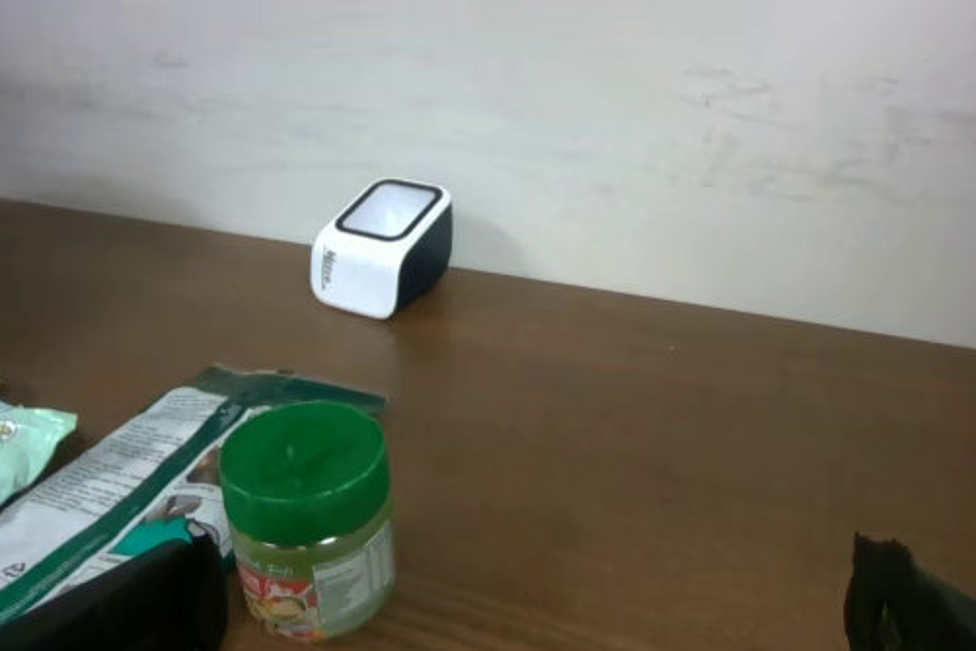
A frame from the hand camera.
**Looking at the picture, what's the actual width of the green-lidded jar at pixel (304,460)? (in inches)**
About 2.4 in, judging by the image.

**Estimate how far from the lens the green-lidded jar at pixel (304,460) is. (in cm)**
Maybe 25.2 cm.

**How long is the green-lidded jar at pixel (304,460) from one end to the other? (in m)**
Roughly 0.098 m at its longest.

